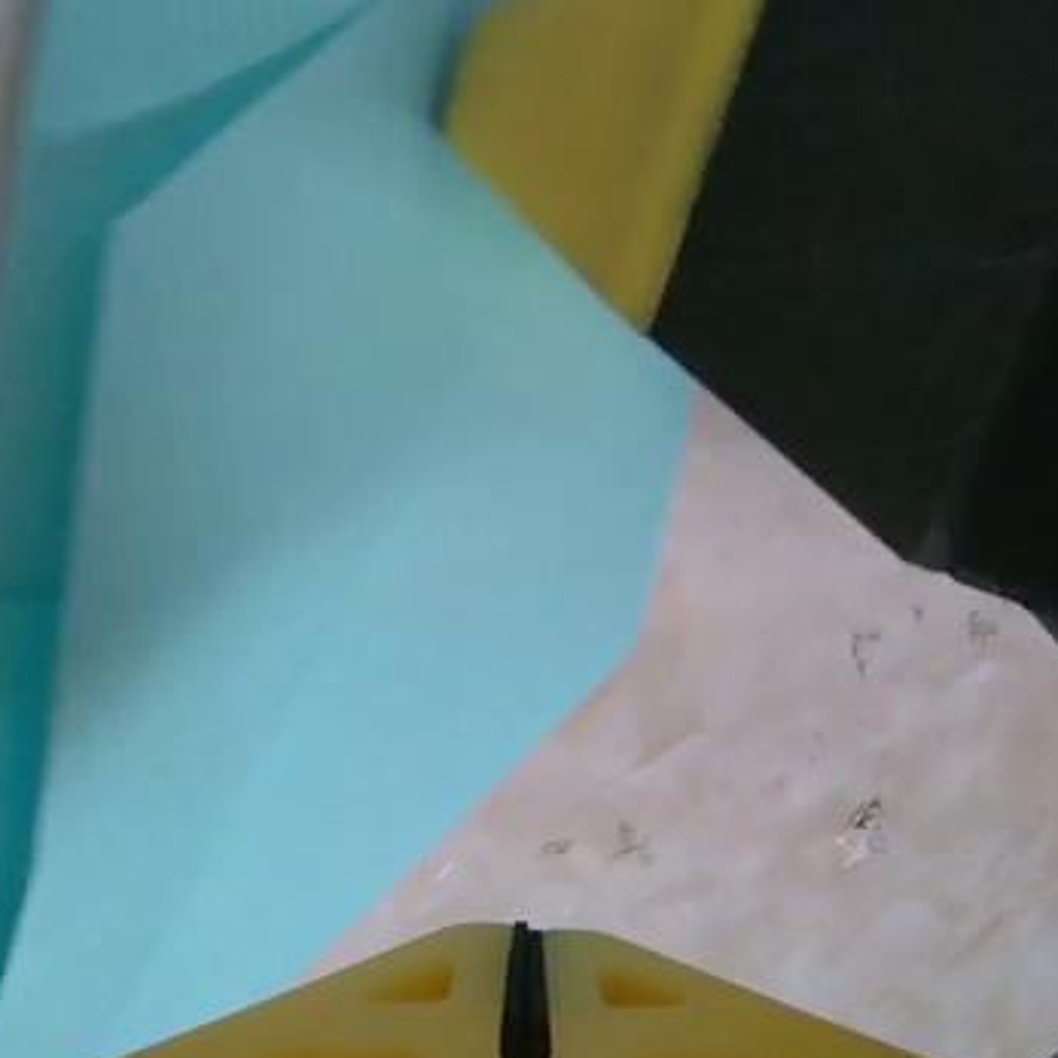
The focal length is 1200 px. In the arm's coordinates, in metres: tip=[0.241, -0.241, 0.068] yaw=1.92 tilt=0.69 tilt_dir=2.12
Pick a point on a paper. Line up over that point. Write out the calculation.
Paper: pixel (327, 507)
Spot straight below the gripper: (215, 724)
Offset right in the image ≈ 0.016 m
Offset up in the image ≈ 0.023 m
Image right, in the arm's axes = (cos(yaw), sin(yaw)) = (cos(1.92), sin(1.92)) = (-0.342, 0.940)
Image up, in the arm's axes = (-sin(yaw), cos(yaw)) = (-0.940, -0.342)
Move = offset right × image right + offset up × image up = 0.016 × (-0.342, 0.940) + 0.023 × (-0.940, -0.342) = (-0.027, 0.007) m
Target = tip + move = (0.241, -0.241) + (-0.027, 0.007) = (0.214, -0.234) m
Length of the move = √((-0.027)² + 0.007²) = 0.028 m
Lined up before moving (within 0.02 m)? 0.028 ≥ 0.02, so no
